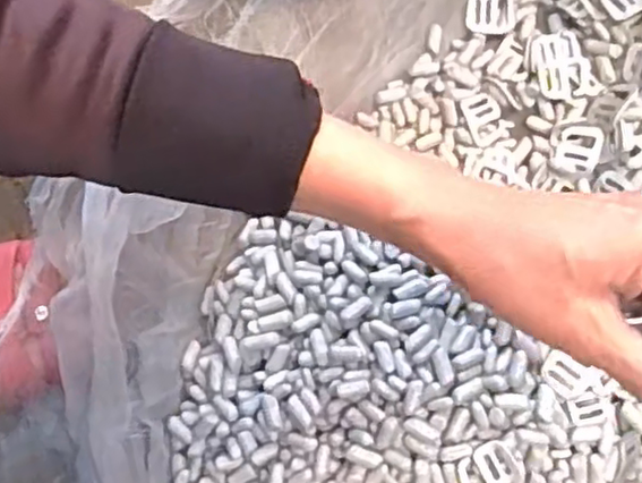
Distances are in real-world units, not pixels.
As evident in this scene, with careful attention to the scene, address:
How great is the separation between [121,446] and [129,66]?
24.8cm

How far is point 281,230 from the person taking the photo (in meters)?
0.466

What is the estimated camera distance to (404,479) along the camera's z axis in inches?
15.97

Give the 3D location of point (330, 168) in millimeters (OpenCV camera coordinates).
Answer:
(3, -27, 272)

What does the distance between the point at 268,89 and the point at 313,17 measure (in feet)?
0.790

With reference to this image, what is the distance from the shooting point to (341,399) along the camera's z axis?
415mm

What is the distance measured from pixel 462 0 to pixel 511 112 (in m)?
0.081

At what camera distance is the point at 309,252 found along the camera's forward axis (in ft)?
1.477

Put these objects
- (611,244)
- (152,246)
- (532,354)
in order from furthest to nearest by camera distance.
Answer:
(152,246)
(532,354)
(611,244)

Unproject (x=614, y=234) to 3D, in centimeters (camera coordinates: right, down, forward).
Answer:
(10.3, -0.3, 25.6)

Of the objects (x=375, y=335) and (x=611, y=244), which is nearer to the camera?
(x=611, y=244)

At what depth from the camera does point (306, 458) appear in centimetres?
42.1

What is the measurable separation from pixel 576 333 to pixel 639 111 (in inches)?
9.95

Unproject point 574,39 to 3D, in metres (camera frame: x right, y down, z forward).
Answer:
(0.167, -0.133, 0.481)

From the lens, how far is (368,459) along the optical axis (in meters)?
0.403

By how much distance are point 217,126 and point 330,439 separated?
21.3 centimetres

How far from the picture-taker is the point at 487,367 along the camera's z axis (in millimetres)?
405

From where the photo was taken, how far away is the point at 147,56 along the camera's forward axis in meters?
0.270

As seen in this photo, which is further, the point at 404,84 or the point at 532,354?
the point at 404,84

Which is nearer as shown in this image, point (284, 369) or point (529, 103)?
point (284, 369)

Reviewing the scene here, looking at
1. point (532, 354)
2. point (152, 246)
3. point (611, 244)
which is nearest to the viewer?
point (611, 244)

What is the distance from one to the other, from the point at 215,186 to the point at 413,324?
6.20 inches

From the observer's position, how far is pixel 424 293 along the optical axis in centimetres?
41.4
